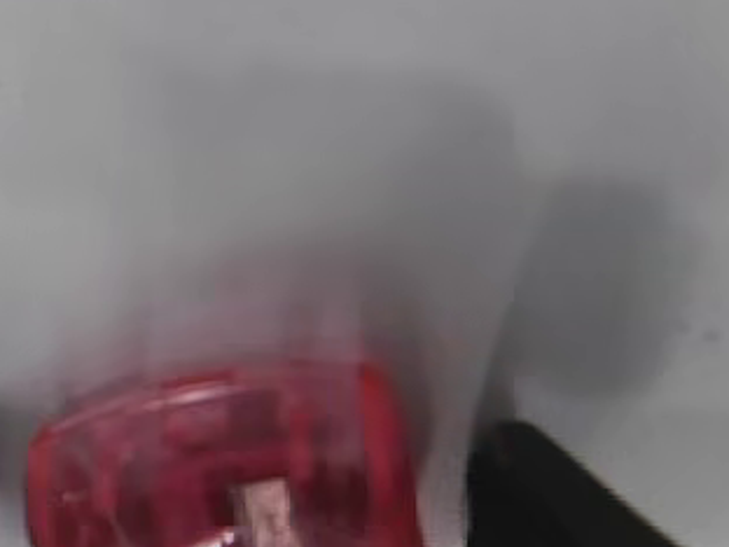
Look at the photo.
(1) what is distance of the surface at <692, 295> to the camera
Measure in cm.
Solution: 11.6 centimeters
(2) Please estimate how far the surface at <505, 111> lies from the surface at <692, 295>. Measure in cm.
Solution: 2.8 centimeters
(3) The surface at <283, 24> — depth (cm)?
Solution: 9.8 centimeters
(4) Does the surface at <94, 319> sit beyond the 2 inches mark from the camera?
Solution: Yes
